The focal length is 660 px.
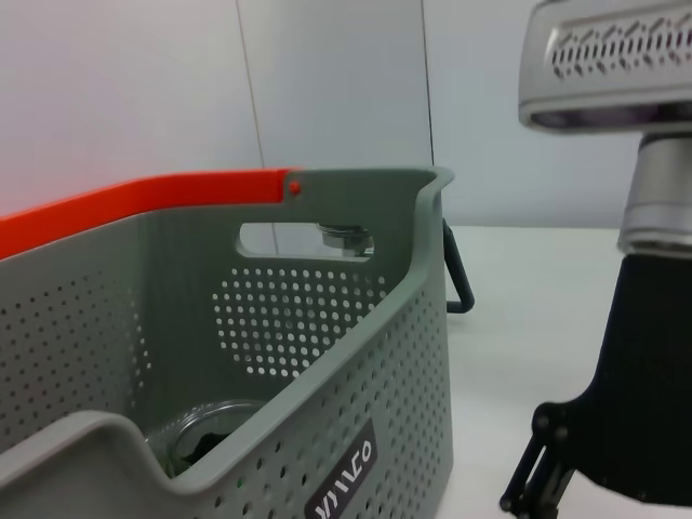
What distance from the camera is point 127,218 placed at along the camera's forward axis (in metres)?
0.47

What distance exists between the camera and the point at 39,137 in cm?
43.5

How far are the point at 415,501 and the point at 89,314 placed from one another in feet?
0.83

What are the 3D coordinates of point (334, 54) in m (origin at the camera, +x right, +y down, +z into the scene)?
(-0.004, -0.233, 0.735)

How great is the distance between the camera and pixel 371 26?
801mm

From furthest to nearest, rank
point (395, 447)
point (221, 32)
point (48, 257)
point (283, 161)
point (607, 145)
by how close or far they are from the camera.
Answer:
point (607, 145)
point (283, 161)
point (221, 32)
point (48, 257)
point (395, 447)

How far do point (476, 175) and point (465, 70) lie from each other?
0.15 m

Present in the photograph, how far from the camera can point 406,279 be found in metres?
0.32

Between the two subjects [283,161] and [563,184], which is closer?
[283,161]

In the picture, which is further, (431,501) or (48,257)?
(48,257)

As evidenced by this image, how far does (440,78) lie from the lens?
925 millimetres

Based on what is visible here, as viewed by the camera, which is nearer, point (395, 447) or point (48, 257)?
point (395, 447)

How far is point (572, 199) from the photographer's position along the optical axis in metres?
0.91

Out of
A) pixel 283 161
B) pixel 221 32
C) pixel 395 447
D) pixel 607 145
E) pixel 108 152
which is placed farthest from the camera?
pixel 607 145

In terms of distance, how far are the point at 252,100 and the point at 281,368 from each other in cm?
26.3

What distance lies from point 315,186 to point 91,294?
0.17 meters

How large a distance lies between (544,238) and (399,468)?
60.3 centimetres

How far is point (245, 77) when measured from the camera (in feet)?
1.99

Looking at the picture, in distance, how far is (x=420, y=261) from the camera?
1.066 ft

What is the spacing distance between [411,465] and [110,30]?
36.5cm

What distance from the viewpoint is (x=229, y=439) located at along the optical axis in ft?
0.66

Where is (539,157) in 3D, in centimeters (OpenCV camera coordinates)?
(27.5, -14.6, 90.7)

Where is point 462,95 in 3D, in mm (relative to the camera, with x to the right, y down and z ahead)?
(173, -235, 922)
